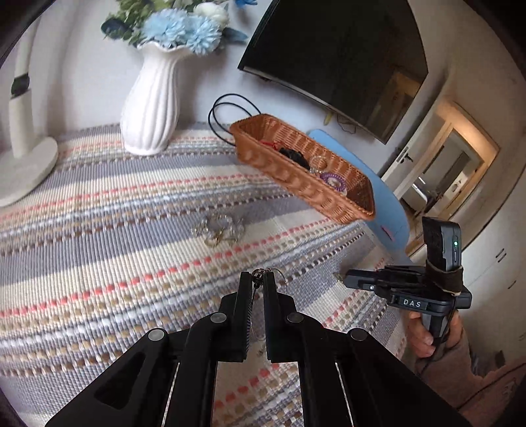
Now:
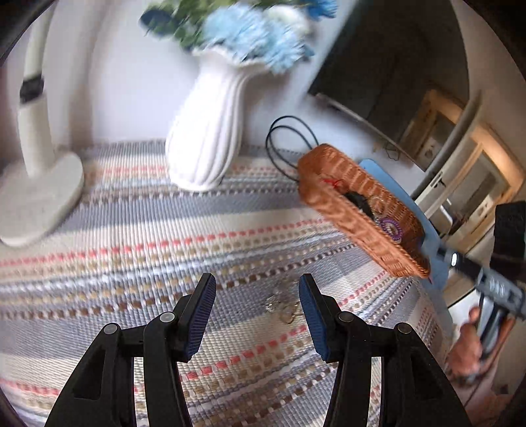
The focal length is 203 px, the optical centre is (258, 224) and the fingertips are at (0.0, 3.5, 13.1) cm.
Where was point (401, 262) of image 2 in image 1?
[342, 206]
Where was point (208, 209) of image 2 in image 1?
[152, 166]
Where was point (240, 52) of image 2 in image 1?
[167, 42]
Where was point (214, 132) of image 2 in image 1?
[154, 106]
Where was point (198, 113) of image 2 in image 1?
[141, 93]
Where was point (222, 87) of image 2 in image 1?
[158, 70]
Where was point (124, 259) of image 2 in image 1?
[83, 203]
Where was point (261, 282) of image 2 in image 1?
[190, 215]
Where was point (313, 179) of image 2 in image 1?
[243, 137]
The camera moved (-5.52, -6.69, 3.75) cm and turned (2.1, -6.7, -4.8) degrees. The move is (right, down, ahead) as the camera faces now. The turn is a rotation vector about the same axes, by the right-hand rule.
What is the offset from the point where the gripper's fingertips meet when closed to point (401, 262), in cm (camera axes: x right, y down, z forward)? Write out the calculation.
Match in image 1: (342, 206)
Lens distortion: too large to triangulate
Estimated depth ≈ 25.5 cm
Right of the camera ≈ 22.2 cm
Down from the camera ≈ 5.9 cm
From the fingertips = (right, down, depth) - fingertips = (22.2, 5.9, 25.5) - (0.0, 3.5, 13.1) = (22.2, 2.4, 12.4) cm
Between the fingers? no
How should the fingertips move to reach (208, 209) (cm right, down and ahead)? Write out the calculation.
Match in image 1: (152, 166)
Lens distortion: too large to triangulate
Estimated depth ≈ 24.0 cm
Right of the camera ≈ -6.1 cm
Down from the camera ≈ -1.9 cm
From the fingertips = (right, down, depth) - fingertips = (-6.1, -1.9, 24.0) - (0.0, 3.5, 13.1) = (-6.1, -5.4, 10.9) cm
Between the fingers? no
